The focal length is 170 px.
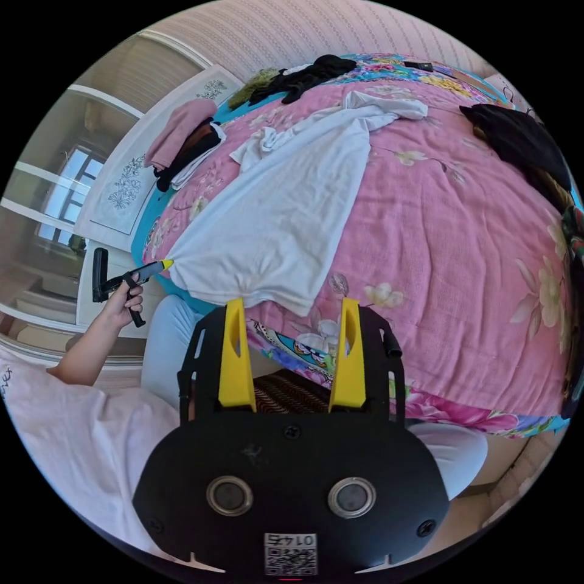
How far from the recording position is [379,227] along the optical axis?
0.153m

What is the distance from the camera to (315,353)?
0.186 metres

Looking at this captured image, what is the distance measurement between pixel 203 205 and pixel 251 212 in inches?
7.19

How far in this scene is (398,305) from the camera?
0.444 ft

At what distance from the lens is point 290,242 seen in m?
0.199

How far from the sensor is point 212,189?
33.1 centimetres

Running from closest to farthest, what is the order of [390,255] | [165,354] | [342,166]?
[390,255], [342,166], [165,354]

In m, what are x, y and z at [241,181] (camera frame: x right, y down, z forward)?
(-0.090, -0.215, 0.265)

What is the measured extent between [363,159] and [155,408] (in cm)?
46.5

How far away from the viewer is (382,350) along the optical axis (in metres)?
0.076

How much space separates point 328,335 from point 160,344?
0.346m

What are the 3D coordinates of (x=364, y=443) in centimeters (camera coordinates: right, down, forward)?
(2.3, 4.5, 3.9)

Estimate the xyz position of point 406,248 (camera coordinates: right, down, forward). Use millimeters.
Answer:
(112, -48, 138)

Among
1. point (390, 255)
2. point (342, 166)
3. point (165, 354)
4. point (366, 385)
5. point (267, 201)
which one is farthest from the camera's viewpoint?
point (165, 354)

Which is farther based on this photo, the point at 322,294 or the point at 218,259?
the point at 218,259

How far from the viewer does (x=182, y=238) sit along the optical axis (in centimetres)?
30.2

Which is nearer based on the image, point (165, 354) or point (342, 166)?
point (342, 166)

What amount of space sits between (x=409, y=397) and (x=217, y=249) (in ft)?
1.092

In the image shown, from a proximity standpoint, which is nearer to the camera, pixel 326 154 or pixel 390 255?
pixel 390 255

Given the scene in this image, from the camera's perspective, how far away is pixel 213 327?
8.9 cm

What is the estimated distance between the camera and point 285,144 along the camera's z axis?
0.804 ft

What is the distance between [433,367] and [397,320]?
0.192ft
